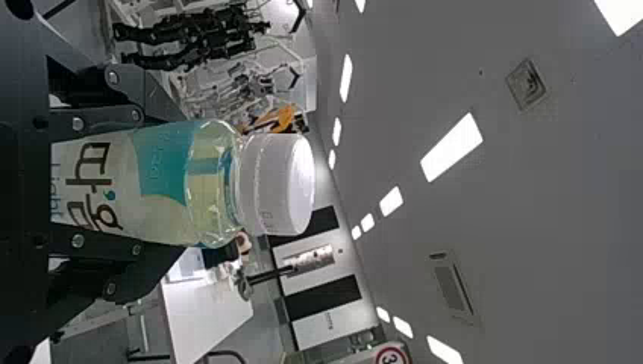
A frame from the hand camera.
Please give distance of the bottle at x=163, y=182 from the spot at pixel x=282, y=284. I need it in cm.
Looks like 727.6 centimetres.
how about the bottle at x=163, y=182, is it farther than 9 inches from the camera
No
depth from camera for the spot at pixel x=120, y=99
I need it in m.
Somewhere near 0.125 metres.
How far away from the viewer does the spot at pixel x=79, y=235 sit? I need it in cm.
Looks like 10.5 centimetres.
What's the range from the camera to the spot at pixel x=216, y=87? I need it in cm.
Around 471.7 centimetres.
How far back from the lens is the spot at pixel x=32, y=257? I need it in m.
Roughly 0.087 metres.
